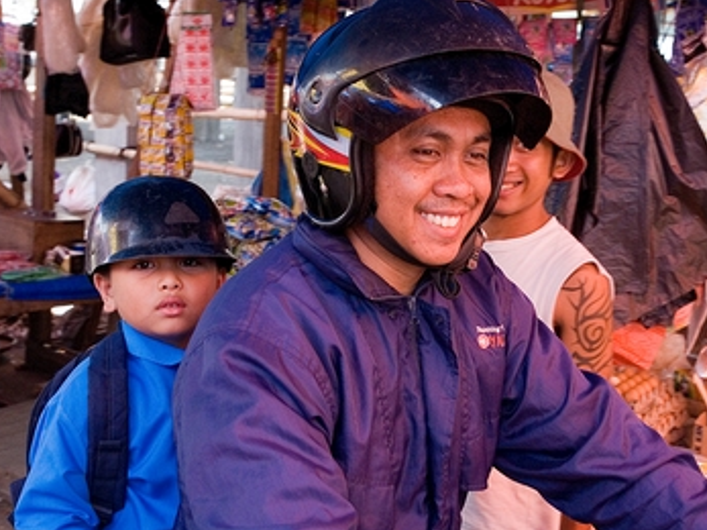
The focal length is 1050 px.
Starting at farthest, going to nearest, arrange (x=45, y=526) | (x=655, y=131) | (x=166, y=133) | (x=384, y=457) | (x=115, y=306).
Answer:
(x=166, y=133) > (x=655, y=131) > (x=115, y=306) > (x=45, y=526) > (x=384, y=457)

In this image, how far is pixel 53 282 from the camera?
6.12 metres

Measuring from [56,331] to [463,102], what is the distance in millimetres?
6814

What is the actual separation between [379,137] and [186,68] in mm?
4838

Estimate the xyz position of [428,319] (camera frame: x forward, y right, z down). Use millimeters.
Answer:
(1709, 123, 88)

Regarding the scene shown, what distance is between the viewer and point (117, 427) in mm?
2189

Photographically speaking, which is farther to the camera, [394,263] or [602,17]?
[602,17]

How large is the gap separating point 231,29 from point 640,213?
3.66 metres

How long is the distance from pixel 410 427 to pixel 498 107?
0.54 metres

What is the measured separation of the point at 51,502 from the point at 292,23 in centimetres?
427

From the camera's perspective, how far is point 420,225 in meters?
1.65

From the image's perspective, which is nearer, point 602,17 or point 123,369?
point 123,369

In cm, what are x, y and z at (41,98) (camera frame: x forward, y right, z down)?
(678, -194, -104)

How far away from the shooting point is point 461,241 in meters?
1.70

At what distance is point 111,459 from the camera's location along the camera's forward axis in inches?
85.6

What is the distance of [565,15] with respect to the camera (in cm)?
511

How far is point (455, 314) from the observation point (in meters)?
1.77

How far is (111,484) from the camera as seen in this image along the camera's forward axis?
86.1 inches

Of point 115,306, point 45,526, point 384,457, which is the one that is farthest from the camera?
point 115,306

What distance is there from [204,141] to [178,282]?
20.7 m

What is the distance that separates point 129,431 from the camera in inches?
87.4

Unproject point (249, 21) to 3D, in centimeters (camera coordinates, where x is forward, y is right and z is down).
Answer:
(620, -60, -141)
